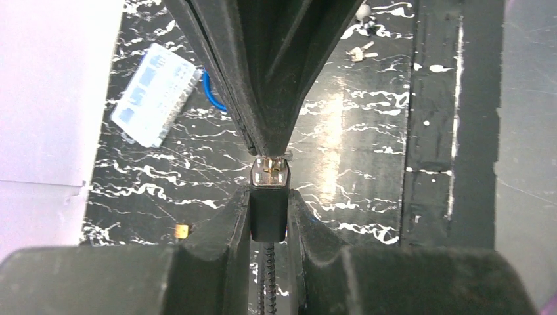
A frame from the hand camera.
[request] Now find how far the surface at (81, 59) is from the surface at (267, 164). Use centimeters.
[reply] ~76.0 centimeters
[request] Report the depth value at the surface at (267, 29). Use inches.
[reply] ~3.7 inches
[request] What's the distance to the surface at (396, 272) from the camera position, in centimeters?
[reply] ~3.2 centimeters
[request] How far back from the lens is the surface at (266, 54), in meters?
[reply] ~0.097 meters
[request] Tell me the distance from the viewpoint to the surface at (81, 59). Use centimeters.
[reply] ~68.1 centimeters
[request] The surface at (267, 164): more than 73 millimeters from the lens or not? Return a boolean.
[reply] True
